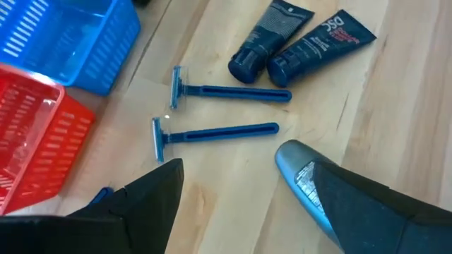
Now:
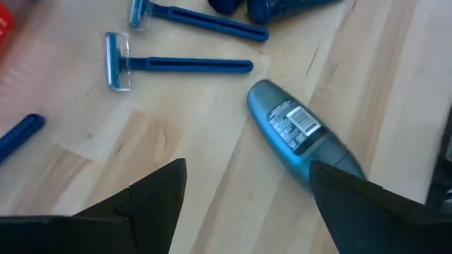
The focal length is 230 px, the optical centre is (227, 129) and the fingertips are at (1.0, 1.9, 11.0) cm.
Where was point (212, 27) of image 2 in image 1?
[238, 97]
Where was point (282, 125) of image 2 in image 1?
[309, 187]
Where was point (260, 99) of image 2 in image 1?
[288, 160]
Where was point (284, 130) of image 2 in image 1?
[312, 192]
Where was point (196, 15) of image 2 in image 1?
[223, 89]
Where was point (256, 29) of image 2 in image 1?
[278, 92]
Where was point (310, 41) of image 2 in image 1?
[338, 91]
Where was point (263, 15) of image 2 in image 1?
[282, 80]
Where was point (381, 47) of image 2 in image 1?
[426, 84]
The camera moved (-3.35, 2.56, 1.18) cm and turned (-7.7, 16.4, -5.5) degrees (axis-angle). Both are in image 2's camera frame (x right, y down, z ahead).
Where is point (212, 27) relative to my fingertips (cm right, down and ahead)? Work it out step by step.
In image 1: (238, 97)
Lens distortion: small
Corrected for the turn = (238, 97) rotated by (7.7, -16.4, 5.5) degrees = (175, 61)
Shift in x = 175 - 212 = -37 px
Pixels from centre = 175 - 227 = -52 px
Depth = (focal length · move right - pixels from centre · move ahead) / shift = (230 · (-3.35) - (-52) · 1.18) / (-37) = (-770.5 - (-61.36)) / (-37) = -709.14 / (-37) = 19.2 cm
Right of the camera = (x - centre x) · depth / focal length = (212 - 227) · 19.2 / 230 = -1.3 cm
Down from the camera = (y - centre y) · depth / focal length = (27 - 129) · 19.2 / 230 = -8.5 cm
From the fingertips = (right, down, depth) - fingertips = (-1.3, -8.5, 19.2) - (1.0, 1.9, 11.0) = (-2.3, -10.4, 8.2) cm
Would closing now pinch that exact spot? no
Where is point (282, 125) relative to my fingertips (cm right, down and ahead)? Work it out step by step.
In image 1: (309, 187)
Lens distortion: small
Corrected for the turn = (309, 187) rotated by (7.7, -16.4, 5.5) degrees = (235, 157)
Shift in x = 235 - 282 = -47 px
Pixels from centre = 235 - 227 = 8 px
Depth = (focal length · move right - pixels from centre · move ahead) / shift = (230 · (-3.35) - 8 · 1.18) / (-47) = (-770.5 - 9.44) / (-47) = -779.94 / (-47) = 16.6 cm
Right of the camera = (x - centre x) · depth / focal length = (282 - 227) · 16.6 / 230 = 4.0 cm
Down from the camera = (y - centre y) · depth / focal length = (125 - 129) · 16.6 / 230 = -0.3 cm
From the fingertips = (right, down, depth) - fingertips = (4.0, -0.3, 16.6) - (1.0, 1.9, 11.0) = (3.0, -2.2, 5.6) cm
Would closing now pinch that exact spot? no
